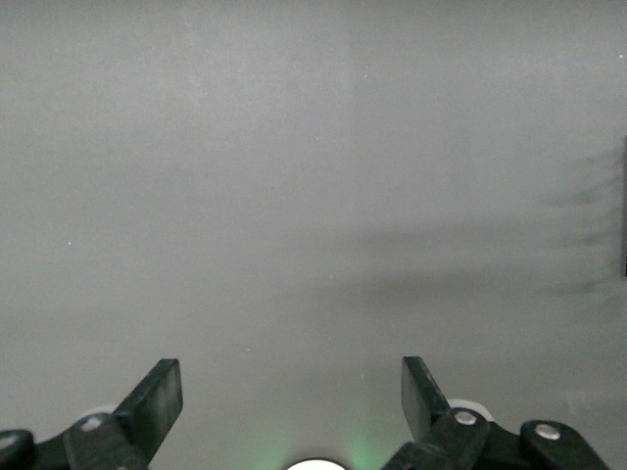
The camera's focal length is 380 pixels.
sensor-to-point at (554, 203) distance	22.1 inches
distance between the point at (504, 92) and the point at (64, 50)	23.6 inches
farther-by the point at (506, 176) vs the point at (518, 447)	17.8 inches
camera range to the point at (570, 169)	21.6 inches
